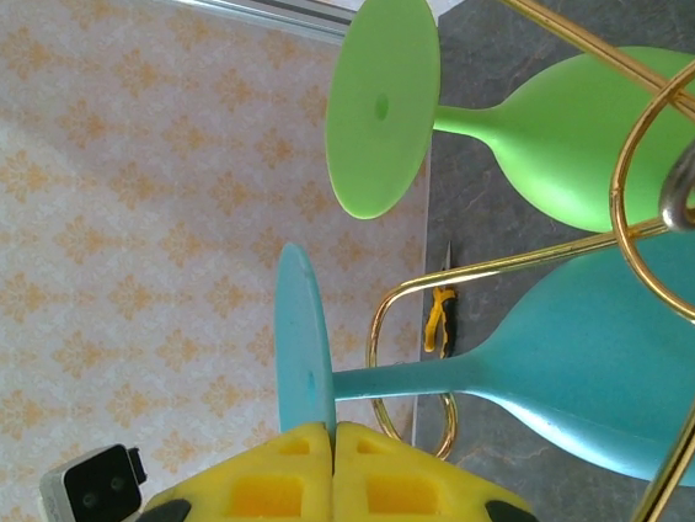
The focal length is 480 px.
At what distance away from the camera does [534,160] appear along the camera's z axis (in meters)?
0.182

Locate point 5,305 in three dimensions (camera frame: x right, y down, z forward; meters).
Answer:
(-0.402, 0.053, 0.551)

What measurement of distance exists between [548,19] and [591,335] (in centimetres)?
8.3

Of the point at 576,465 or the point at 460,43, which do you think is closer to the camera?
the point at 576,465

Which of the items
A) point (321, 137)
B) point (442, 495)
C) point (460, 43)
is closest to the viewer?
point (442, 495)

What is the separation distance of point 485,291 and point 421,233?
0.742 feet

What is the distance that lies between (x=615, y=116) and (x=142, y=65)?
0.592m

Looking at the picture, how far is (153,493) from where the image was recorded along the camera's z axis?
63.8cm

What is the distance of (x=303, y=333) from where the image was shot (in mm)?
115

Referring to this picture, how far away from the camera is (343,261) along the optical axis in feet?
2.450

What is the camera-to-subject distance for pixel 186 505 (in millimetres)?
62

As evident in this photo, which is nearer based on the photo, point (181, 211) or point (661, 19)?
point (661, 19)

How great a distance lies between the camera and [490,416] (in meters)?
0.592

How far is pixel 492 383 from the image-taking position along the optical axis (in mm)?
132

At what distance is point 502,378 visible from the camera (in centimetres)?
13.1

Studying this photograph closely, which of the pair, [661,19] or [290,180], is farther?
[290,180]

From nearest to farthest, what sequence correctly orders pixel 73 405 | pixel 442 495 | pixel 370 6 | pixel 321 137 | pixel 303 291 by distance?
pixel 442 495
pixel 303 291
pixel 370 6
pixel 73 405
pixel 321 137

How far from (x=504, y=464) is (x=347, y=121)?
521 mm

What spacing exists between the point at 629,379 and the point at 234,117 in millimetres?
625

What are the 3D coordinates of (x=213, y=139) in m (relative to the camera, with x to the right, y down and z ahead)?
(-0.182, -0.164, 0.648)

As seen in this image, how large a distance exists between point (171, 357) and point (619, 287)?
0.609 meters

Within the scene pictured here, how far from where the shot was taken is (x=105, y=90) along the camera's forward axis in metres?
0.586

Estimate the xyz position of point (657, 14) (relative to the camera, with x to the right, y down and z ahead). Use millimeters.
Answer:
(269, -214, 422)
